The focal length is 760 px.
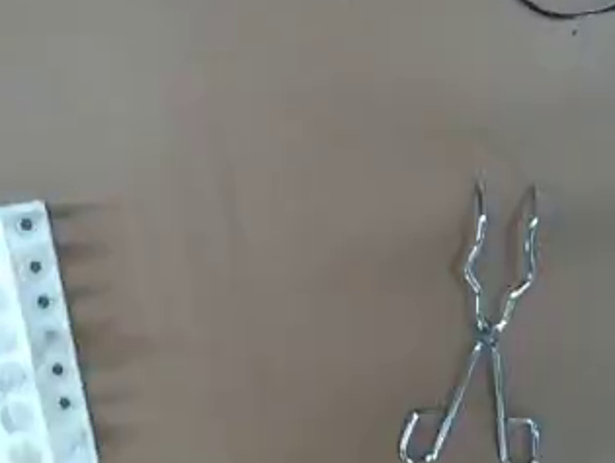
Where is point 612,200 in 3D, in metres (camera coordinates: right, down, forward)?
(0.227, -0.023, 0.585)

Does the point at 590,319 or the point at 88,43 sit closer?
the point at 88,43

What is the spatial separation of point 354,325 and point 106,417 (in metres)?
0.210

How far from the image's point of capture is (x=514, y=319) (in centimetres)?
59.6

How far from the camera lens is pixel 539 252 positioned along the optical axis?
58.8cm

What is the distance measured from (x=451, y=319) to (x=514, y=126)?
15.3 cm

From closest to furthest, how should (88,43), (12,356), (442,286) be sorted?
(12,356), (88,43), (442,286)

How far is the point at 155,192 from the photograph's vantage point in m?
0.566

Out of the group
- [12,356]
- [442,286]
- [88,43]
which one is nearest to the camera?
[12,356]

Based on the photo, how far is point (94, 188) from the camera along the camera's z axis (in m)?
0.563

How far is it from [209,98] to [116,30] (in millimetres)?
84

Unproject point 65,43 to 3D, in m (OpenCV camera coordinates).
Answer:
(-0.178, -0.138, 0.546)

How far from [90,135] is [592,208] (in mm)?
380

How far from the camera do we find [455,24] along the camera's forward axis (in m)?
0.558

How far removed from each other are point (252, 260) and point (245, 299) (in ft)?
0.102

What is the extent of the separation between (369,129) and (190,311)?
19.4cm

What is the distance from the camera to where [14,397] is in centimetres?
48.6

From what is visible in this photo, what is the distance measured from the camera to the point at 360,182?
0.573 meters

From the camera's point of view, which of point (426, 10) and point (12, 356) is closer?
point (12, 356)

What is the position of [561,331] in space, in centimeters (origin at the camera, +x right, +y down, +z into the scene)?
(19.5, 7.7, 59.9)

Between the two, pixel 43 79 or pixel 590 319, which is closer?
pixel 43 79

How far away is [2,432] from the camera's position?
1.605 feet

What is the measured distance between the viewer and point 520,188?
0.580 meters
